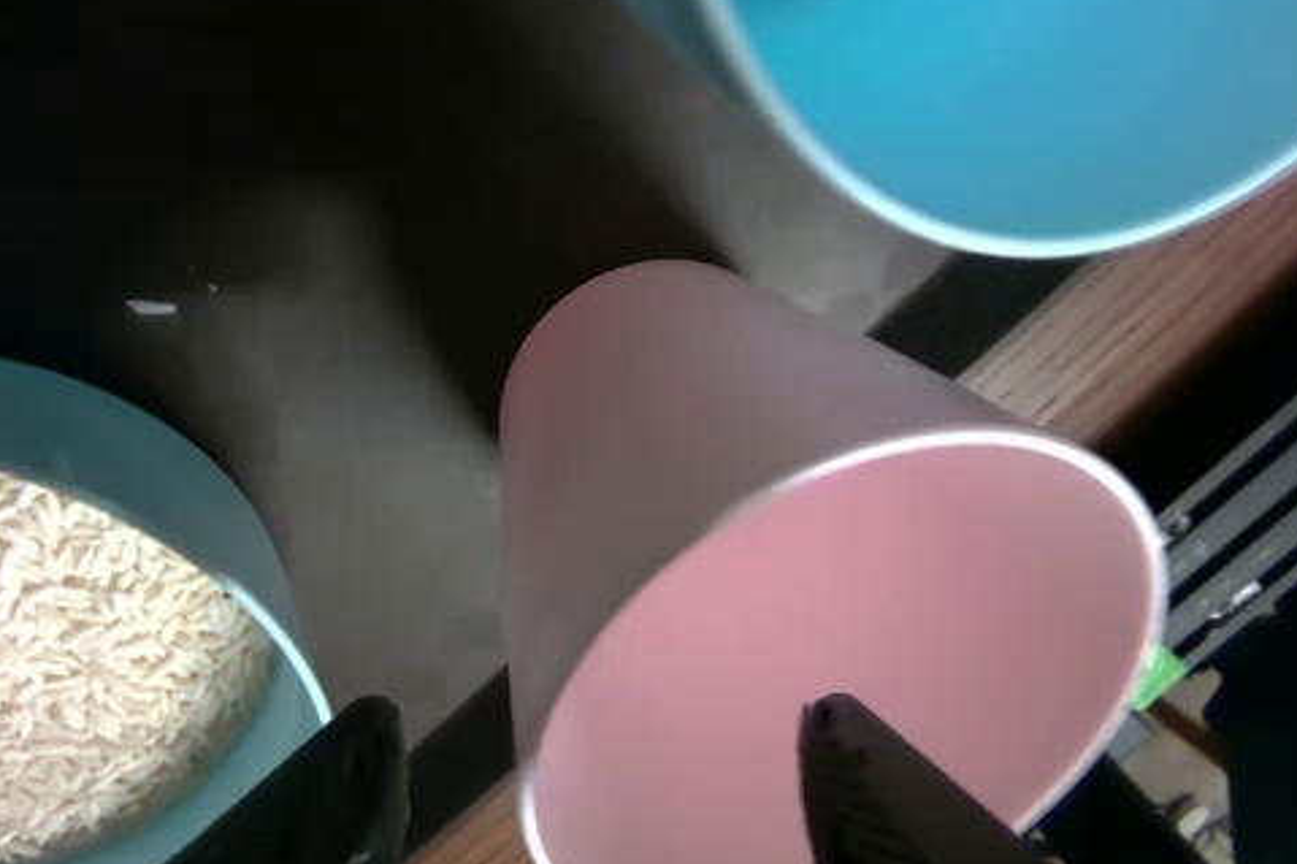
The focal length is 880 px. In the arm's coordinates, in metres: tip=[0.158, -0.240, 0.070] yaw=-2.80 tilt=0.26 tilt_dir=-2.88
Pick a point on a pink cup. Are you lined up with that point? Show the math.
Pink cup: pixel (805, 532)
Where the gripper would land: (494, 425)
Error right in the picture ≈ 0.048 m
Error up in the picture ≈ -0.011 m
Picture right, in the arm's axes = (cos(yaw), sin(yaw)) = (cos(-2.80), sin(-2.80)) = (-0.942, -0.335)
Picture up, in the arm's axes = (-sin(yaw), cos(yaw)) = (0.335, -0.942)
Move = error right × picture right + error up × picture up = 0.048 × (-0.942, -0.335) + (-0.011) × (0.335, -0.942) = (-0.049, -0.006) m
Target = tip + move = (0.158, -0.240) + (-0.049, -0.006) = (0.109, -0.246) m
Length of the move = √((-0.049)² + (-0.006)²) = 0.049 m
Lined up (within 0.02 m)? 0.049 ≥ 0.02, so no
